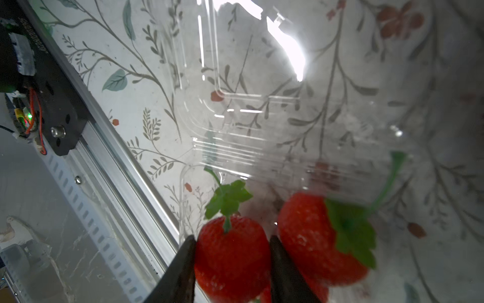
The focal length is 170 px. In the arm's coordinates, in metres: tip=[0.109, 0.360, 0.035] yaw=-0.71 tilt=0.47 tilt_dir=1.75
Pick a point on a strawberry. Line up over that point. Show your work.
Strawberry: at (232, 255)
Spot straight below the gripper: (235, 245)
Error right in the image ≈ 0.006 m
Error up in the image ≈ 0.010 m (measured in the arm's xy plane; from this camera angle, the point appears below the landing spot)
Image right, in the arm's axes = (cos(yaw), sin(yaw)) = (cos(-0.71), sin(-0.71)) = (0.758, -0.652)
Image up, in the arm's axes = (-sin(yaw), cos(yaw)) = (0.652, 0.758)
Move = error right × image right + error up × image up = 0.006 × (0.758, -0.652) + 0.010 × (0.652, 0.758) = (0.011, 0.004) m
Goal = tip + move = (0.109, 0.360) + (0.011, 0.004) = (0.120, 0.364) m
Length of the move = √(0.011² + 0.004²) = 0.012 m
Already lined up (within 0.02 m)? 0.012 < 0.02, so yes
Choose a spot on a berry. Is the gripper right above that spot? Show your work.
Berry: at (306, 231)
Spot straight below the gripper: (235, 245)
Error right in the image ≈ 0.036 m
Error up in the image ≈ 0.016 m
Image right, in the arm's axes = (cos(yaw), sin(yaw)) = (cos(-0.71), sin(-0.71)) = (0.758, -0.652)
Image up, in the arm's axes = (-sin(yaw), cos(yaw)) = (0.652, 0.758)
Move = error right × image right + error up × image up = 0.036 × (0.758, -0.652) + 0.016 × (0.652, 0.758) = (0.038, -0.011) m
Goal = tip + move = (0.109, 0.360) + (0.038, -0.011) = (0.147, 0.349) m
Length of the move = √(0.038² + (-0.011)²) = 0.040 m
Lined up (within 0.02 m)? 0.040 ≥ 0.02, so no
